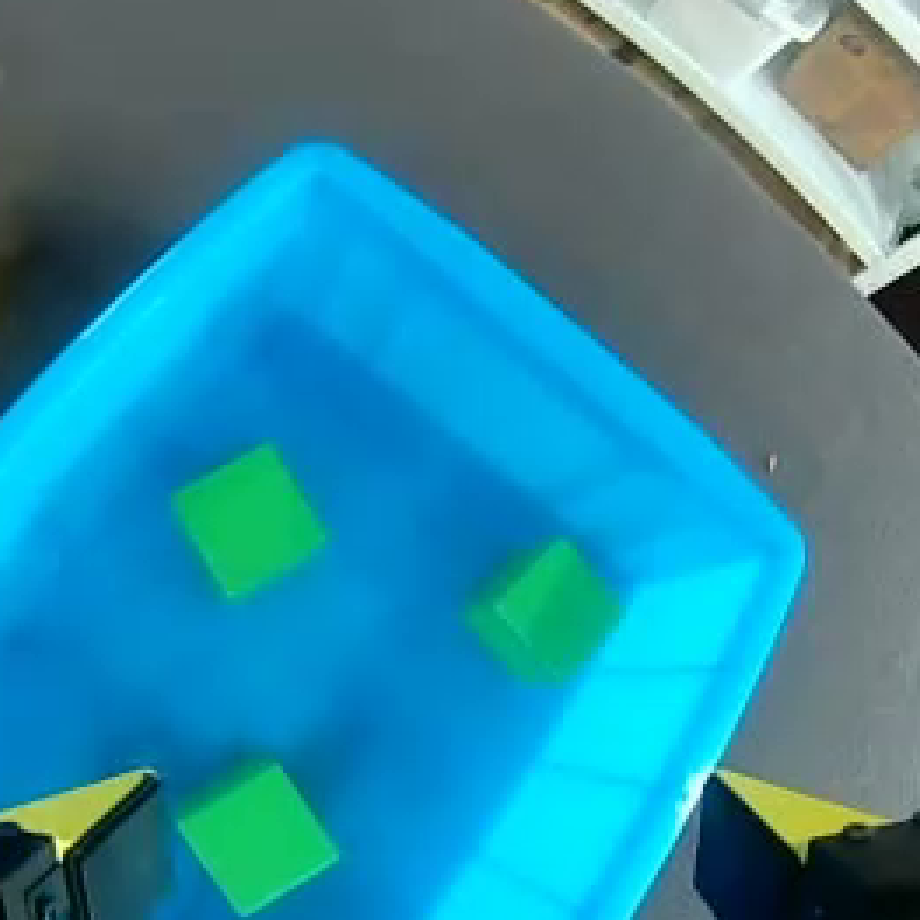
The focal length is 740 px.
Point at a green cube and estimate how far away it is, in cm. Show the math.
Location: (253, 515)
Endpoints: (218, 466), (281, 579)
Size in the image = √((281 − 218)² + (579 − 466)²) = 129 px
True size ≈ 3.2 cm
Depth = focal length × true size / size in the image = 740 × 3.2 / 129 = 18.4 cm
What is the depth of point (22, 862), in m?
0.061
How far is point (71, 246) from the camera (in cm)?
20.6
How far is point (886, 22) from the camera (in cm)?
84.5
